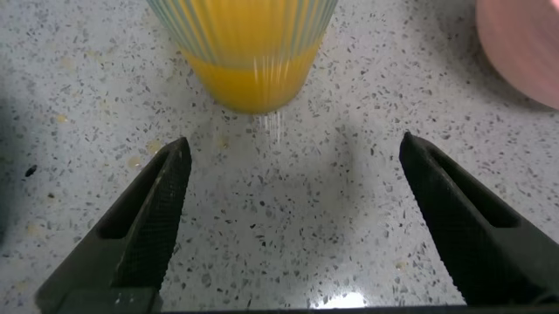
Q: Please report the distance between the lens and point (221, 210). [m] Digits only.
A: 0.168
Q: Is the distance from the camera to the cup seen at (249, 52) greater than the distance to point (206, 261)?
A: nope
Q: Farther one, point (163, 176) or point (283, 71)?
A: point (283, 71)
